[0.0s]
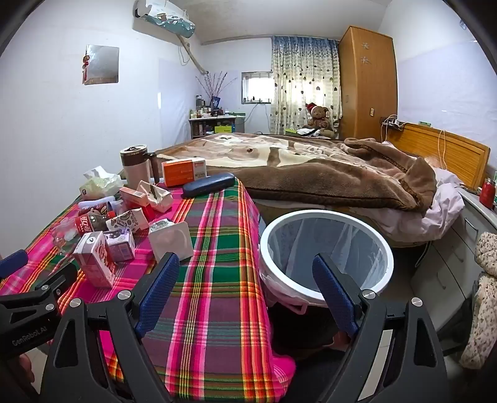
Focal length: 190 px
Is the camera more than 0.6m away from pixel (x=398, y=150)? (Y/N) Y
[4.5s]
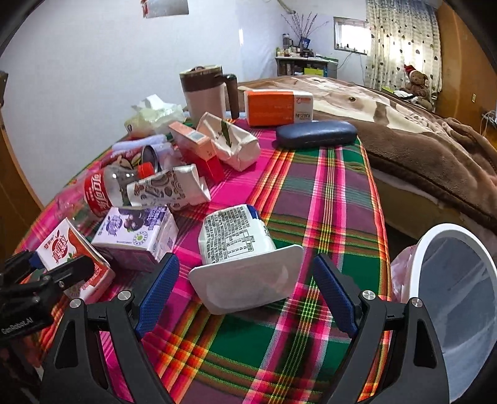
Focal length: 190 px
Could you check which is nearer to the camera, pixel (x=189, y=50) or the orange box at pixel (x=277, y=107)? the orange box at pixel (x=277, y=107)
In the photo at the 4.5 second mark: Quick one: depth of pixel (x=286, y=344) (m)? 0.10m
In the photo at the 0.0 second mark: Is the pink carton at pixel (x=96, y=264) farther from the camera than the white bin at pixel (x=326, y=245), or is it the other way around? the white bin
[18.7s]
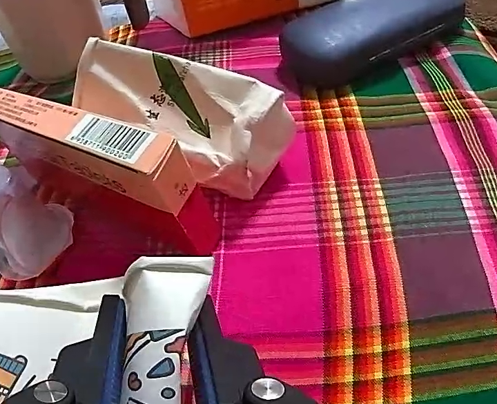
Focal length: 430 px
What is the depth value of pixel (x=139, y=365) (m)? 0.10m
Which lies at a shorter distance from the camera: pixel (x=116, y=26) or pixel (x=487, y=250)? pixel (x=487, y=250)
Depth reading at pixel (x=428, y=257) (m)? 0.16m
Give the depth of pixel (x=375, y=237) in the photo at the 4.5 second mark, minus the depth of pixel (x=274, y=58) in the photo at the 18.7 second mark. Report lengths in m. -0.11m
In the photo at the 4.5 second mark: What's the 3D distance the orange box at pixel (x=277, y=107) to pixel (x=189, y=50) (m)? 1.39m
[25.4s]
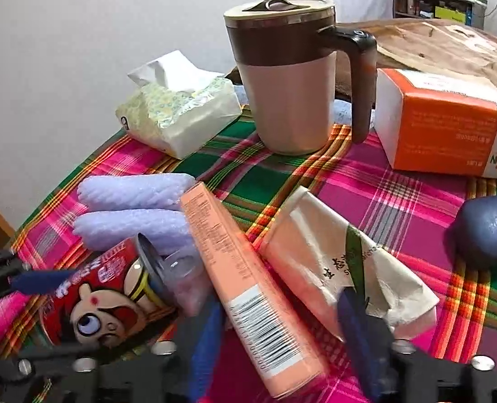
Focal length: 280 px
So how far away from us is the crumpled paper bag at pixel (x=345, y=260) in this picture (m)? 0.11m
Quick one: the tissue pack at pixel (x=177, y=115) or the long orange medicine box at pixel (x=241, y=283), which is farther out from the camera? the tissue pack
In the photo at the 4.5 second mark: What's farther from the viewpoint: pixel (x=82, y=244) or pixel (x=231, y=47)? pixel (x=231, y=47)
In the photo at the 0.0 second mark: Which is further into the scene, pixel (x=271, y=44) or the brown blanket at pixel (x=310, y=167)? pixel (x=271, y=44)
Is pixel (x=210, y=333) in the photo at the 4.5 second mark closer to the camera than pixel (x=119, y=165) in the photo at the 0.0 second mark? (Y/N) Y
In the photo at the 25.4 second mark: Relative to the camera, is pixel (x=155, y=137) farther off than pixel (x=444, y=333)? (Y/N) Y
